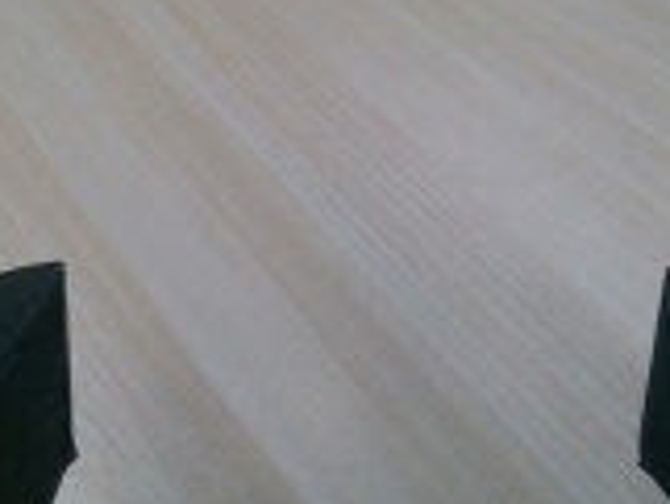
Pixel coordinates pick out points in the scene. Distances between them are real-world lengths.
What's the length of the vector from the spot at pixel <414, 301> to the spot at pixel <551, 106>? approximately 5.1 cm
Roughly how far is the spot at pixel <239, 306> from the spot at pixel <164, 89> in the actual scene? approximately 5.6 cm
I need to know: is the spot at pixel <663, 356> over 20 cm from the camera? no
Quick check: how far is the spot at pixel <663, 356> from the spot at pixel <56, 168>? approximately 12.1 cm
